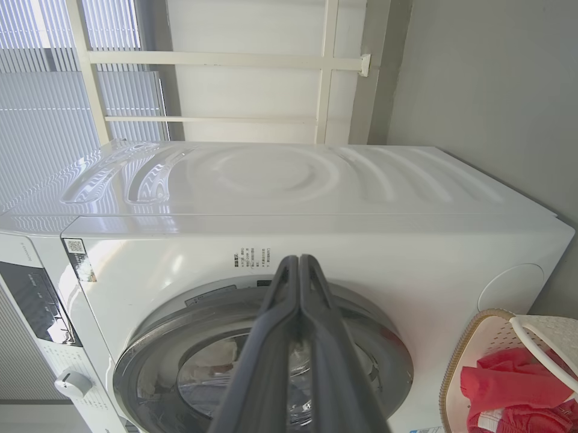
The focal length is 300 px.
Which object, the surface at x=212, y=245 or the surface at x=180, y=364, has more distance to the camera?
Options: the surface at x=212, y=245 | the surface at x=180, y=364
the surface at x=180, y=364
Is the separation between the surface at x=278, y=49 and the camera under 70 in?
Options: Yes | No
Yes
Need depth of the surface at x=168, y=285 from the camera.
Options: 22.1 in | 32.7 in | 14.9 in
14.9 in
